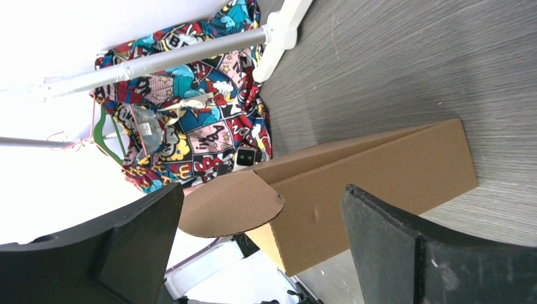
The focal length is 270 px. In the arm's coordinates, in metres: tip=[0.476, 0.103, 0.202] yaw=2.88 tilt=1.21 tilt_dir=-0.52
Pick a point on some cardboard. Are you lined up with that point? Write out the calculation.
Cardboard: pixel (409, 164)
Going straight down, the gripper lands at: (490, 126)
Gap right in the picture ~ -0.009 m
Gap up in the picture ~ -0.025 m
Picture right, in the arm's axes = (cos(yaw), sin(yaw)) = (cos(2.88), sin(2.88)) = (-0.966, 0.259)
Picture up, in the arm's axes = (-sin(yaw), cos(yaw)) = (-0.259, -0.966)
Move = gap right * picture right + gap up * picture up = -0.009 * (-0.966, 0.259) + (-0.025) * (-0.259, -0.966) = (0.015, 0.022) m
Target = tip + move = (0.476, 0.103) + (0.015, 0.022) = (0.491, 0.125) m
Length of the move = sqrt(0.015**2 + 0.022**2) = 0.027 m
Lined up (within 0.02 m)? 0.027 >= 0.02, so no
